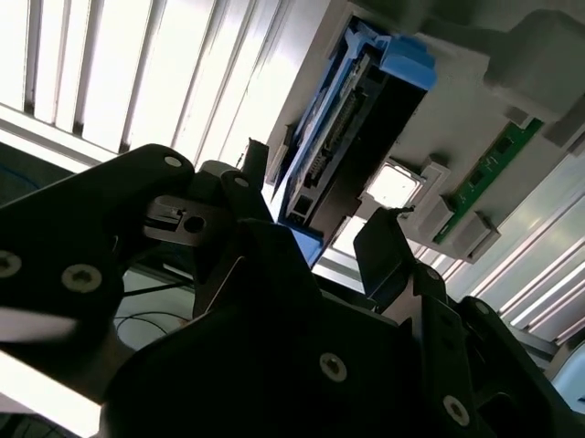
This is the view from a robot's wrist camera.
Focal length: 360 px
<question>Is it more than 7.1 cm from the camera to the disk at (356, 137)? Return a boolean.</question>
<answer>true</answer>
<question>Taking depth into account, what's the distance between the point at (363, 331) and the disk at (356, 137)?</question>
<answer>7.0 cm</answer>
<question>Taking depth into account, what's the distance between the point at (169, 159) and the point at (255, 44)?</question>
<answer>18.5 cm</answer>
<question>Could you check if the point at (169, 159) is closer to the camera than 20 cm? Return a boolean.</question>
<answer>true</answer>
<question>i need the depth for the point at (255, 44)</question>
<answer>25.4 cm</answer>
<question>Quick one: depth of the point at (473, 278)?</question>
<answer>35.0 cm</answer>
